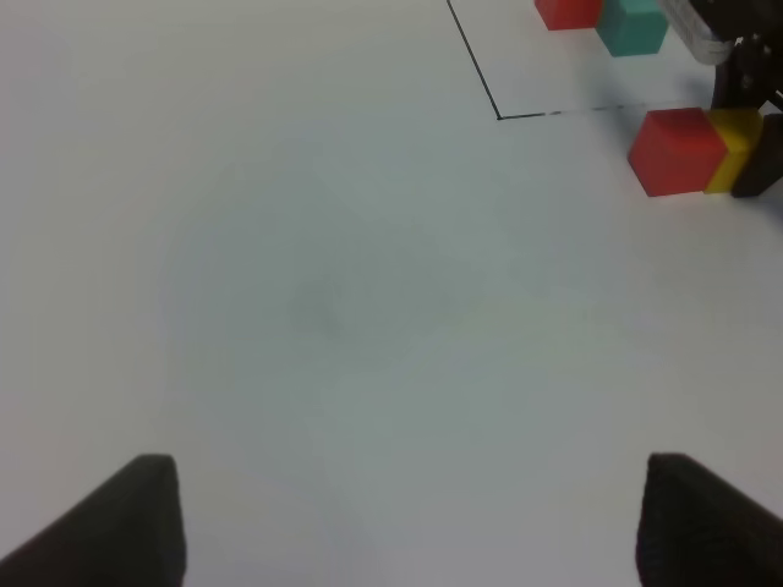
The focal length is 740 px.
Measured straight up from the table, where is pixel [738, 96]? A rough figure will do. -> 5 cm
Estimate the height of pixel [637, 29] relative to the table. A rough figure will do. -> 2 cm
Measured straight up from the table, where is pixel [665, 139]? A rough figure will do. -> 3 cm
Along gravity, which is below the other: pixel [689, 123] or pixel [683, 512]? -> pixel [689, 123]
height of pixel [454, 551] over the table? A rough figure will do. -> 0 cm
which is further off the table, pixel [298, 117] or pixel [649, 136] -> pixel [649, 136]
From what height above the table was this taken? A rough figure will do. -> 35 cm
